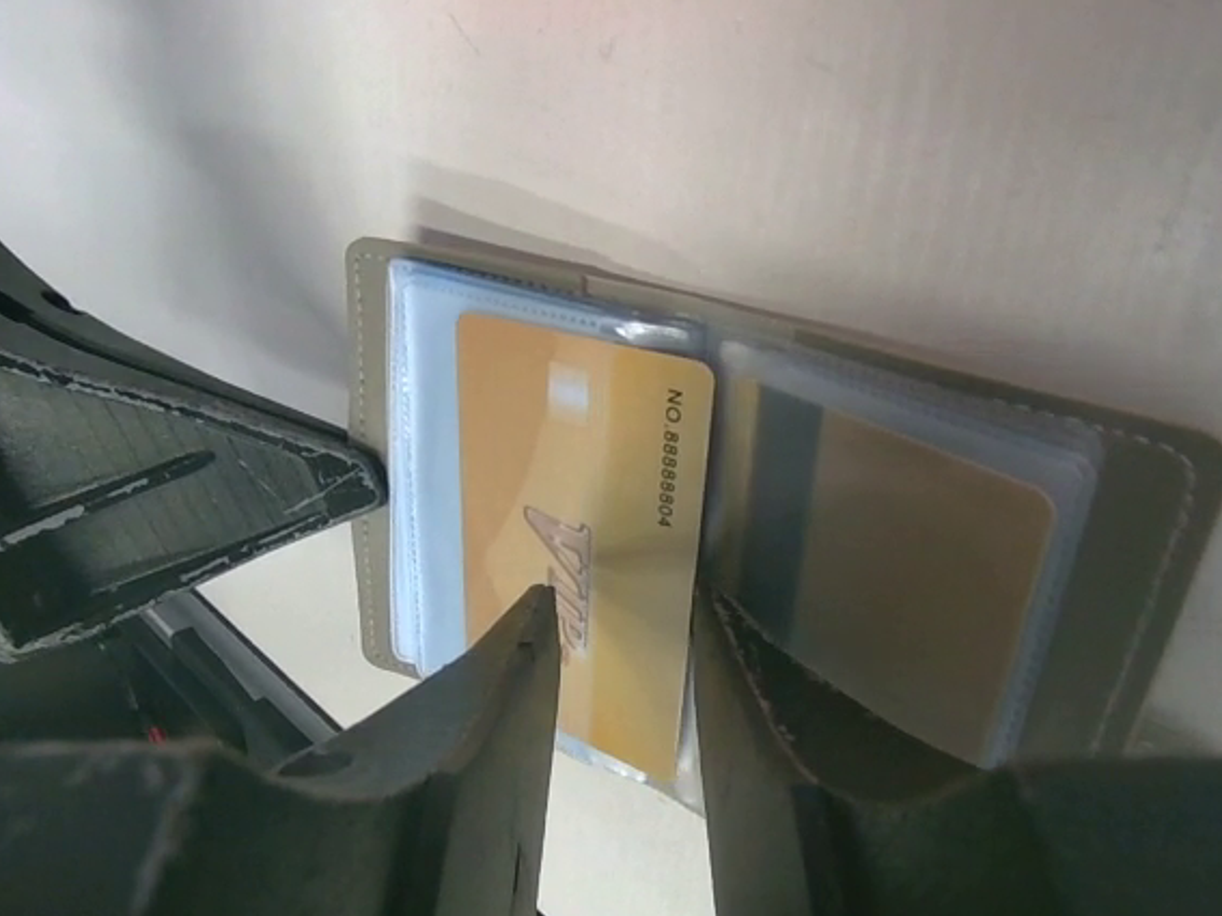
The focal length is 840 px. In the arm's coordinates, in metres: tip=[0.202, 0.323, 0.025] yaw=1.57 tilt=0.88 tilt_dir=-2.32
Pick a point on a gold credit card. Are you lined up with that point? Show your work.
Gold credit card: at (578, 514)
Spot straight below the gripper: (646, 592)
Offset right in the picture ≈ -0.015 m
Offset up in the picture ≈ 0.012 m
Picture right, in the arm's axes = (cos(yaw), sin(yaw)) = (cos(1.57), sin(1.57)) = (0.001, 1.000)
Picture up, in the arm's axes = (-sin(yaw), cos(yaw)) = (-1.000, 0.001)
Move = offset right · picture right + offset up · picture up = -0.015 · (0.001, 1.000) + 0.012 · (-1.000, 0.001) = (-0.012, -0.015) m
Target = tip + move = (0.202, 0.323) + (-0.012, -0.015) = (0.190, 0.308) m
Length of the move = √((-0.012)² + (-0.015)²) = 0.019 m
Lined up (within 0.02 m)? 0.019 < 0.02, so yes
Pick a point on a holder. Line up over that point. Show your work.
Holder: at (1149, 535)
Spot straight below the gripper: (646, 592)
Offset right in the picture ≈ 0.075 m
Offset up in the picture ≈ 0.027 m
Picture right, in the arm's axes = (cos(yaw), sin(yaw)) = (cos(1.57), sin(1.57)) = (0.001, 1.000)
Picture up, in the arm's axes = (-sin(yaw), cos(yaw)) = (-1.000, 0.001)
Move = offset right · picture right + offset up · picture up = 0.075 · (0.001, 1.000) + 0.027 · (-1.000, 0.001) = (-0.027, 0.075) m
Target = tip + move = (0.202, 0.323) + (-0.027, 0.075) = (0.175, 0.398) m
Length of the move = √((-0.027)² + 0.075²) = 0.080 m
Already lined up (within 0.02 m)? 0.080 ≥ 0.02, so no
